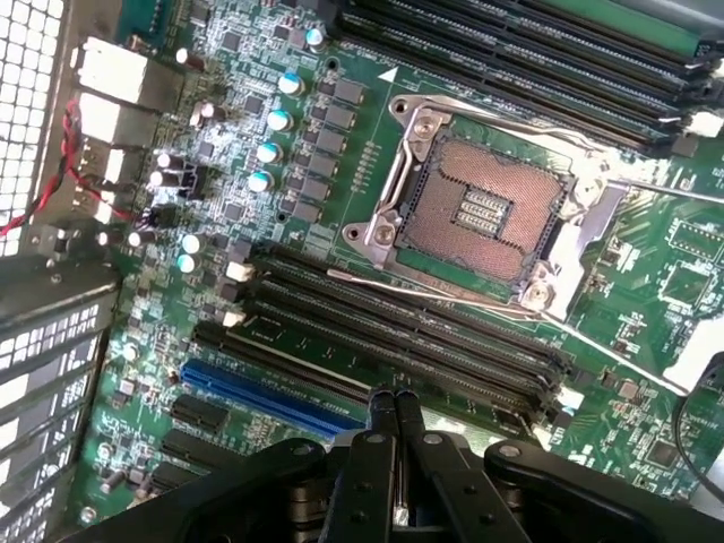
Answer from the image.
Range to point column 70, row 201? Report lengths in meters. 0.183
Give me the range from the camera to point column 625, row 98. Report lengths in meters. 0.170
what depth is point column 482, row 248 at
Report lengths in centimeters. 18.8
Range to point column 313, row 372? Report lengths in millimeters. 198
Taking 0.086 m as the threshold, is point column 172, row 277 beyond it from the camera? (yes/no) Yes
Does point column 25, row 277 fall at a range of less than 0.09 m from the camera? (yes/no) No
